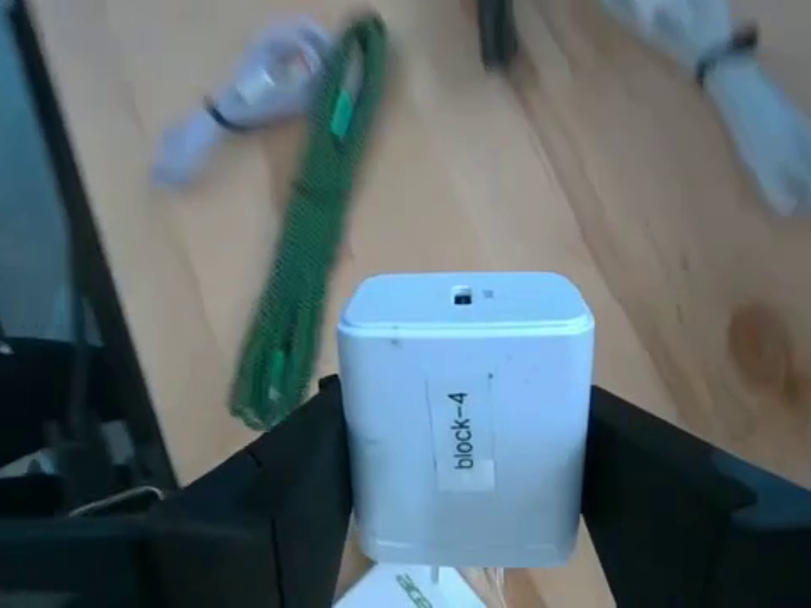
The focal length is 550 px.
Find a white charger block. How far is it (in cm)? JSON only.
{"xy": [463, 343], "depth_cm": 8.0}
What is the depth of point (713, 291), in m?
0.170
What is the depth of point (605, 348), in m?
0.183
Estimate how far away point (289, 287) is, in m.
0.224
